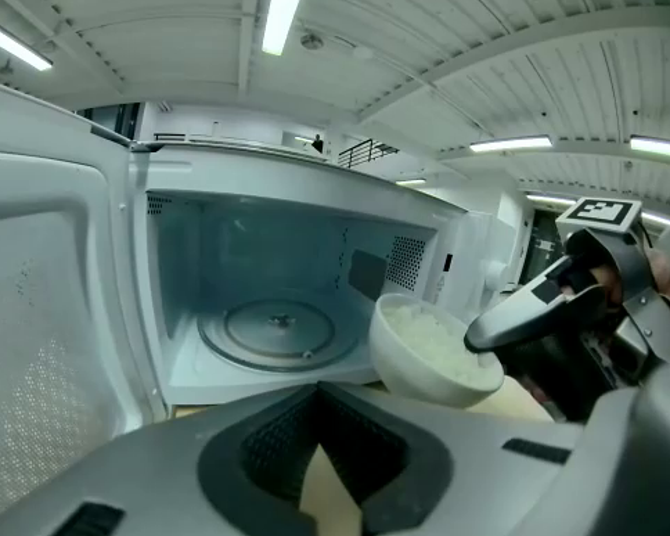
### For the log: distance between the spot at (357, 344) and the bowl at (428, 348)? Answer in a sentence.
My estimate is 159 mm.

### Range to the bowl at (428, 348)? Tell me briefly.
Roughly 145 mm from the viewpoint.

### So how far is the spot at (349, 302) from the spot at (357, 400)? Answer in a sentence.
It comes to 331 mm.

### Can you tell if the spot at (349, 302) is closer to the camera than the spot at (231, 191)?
nope

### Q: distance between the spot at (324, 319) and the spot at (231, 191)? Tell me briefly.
Best guess: 264 mm.

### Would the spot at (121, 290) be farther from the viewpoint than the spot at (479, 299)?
nope

